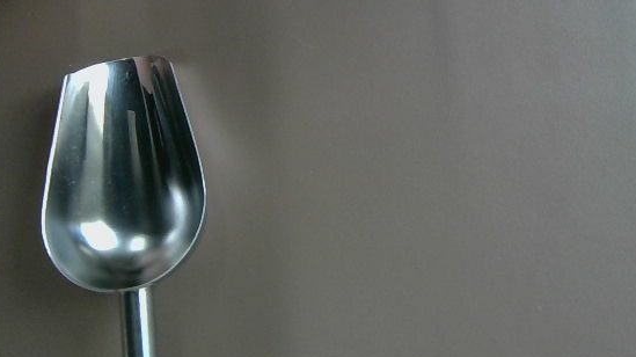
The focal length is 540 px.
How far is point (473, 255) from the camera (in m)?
0.35
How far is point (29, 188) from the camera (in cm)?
35.2
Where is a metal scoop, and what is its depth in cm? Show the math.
Pixel: (123, 182)
Edges: (42, 211), (201, 229)
Apparent size = √((201 − 42)² + (229 − 211)²) = 160 px
Physical size ≈ 9.5 cm
Depth = focal length × physical size ÷ apparent size = 540 × 9.5 ÷ 160 = 32.1 cm
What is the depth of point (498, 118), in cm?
35.8
